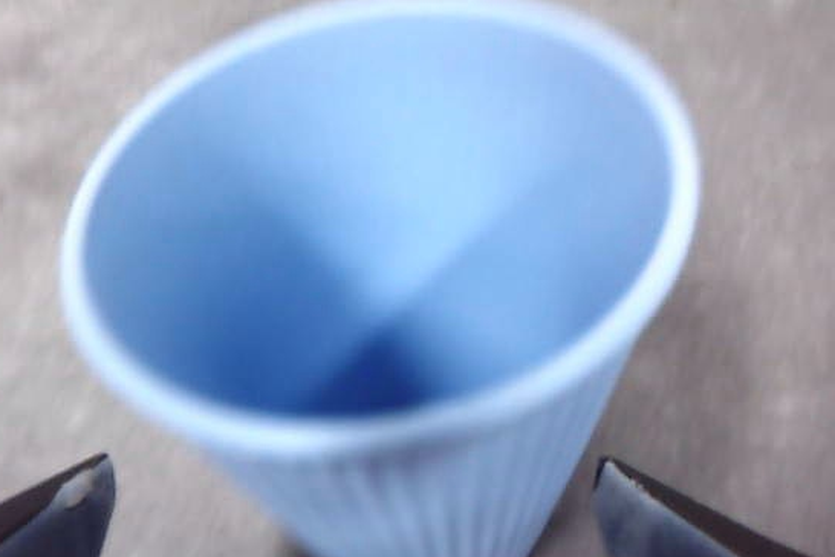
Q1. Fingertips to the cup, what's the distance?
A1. approx. 4.4 centimeters

